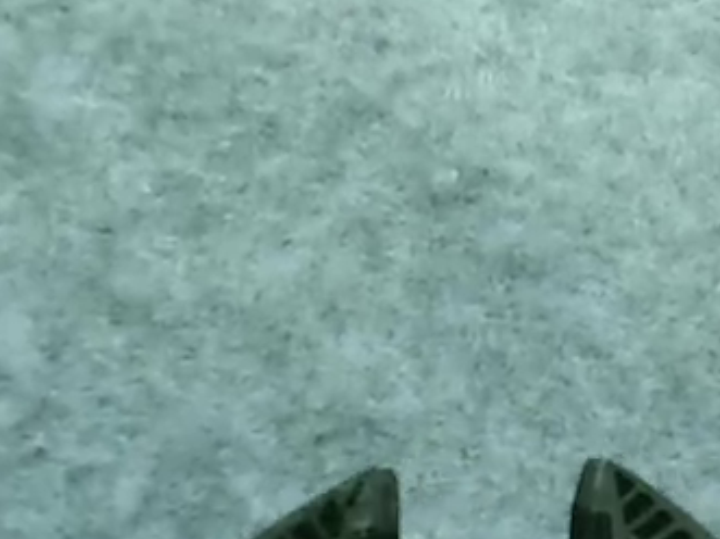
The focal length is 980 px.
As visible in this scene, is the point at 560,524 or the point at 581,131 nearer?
the point at 560,524

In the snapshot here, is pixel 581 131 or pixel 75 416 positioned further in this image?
pixel 581 131

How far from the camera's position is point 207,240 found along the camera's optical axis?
164mm

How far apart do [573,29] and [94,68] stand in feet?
0.279

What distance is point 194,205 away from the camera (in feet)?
0.545

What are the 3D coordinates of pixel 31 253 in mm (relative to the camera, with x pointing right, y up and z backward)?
(-51, 2, -161)

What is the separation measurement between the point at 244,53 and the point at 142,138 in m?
0.023

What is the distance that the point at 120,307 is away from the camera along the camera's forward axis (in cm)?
16.0

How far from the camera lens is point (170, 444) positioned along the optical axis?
0.154 metres

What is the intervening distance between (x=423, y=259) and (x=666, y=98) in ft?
0.188

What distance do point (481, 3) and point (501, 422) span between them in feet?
0.256

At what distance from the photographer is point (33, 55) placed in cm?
17.1

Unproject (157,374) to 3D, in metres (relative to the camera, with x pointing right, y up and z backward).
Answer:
(-0.031, -0.017, -0.157)

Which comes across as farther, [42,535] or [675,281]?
[675,281]

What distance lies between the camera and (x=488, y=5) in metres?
0.182

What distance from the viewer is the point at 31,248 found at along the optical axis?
16.2cm

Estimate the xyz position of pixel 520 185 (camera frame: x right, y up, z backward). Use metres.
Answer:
(0.028, 0.015, -0.172)

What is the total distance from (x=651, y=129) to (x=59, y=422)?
11.3 centimetres

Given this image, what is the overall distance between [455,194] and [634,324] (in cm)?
3.9

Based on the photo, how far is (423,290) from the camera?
165 millimetres

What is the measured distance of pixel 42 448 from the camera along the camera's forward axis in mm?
153
